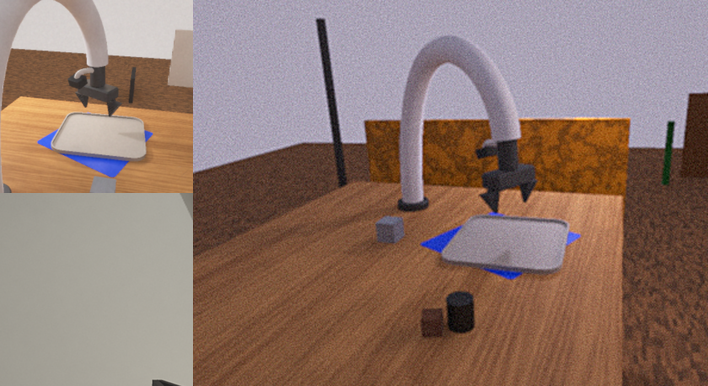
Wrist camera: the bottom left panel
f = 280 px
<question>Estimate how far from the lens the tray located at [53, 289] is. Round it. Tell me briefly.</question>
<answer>Seen from the camera, the tray located at [53, 289] lies at a depth of 18 cm.</answer>
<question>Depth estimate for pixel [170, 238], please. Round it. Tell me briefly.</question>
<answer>The camera is separated from pixel [170, 238] by 18 cm.</answer>
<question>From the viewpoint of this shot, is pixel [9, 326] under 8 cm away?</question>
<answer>no</answer>
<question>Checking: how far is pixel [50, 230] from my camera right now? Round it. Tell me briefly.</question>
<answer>In camera coordinates, pixel [50, 230] has a depth of 17 cm.</answer>
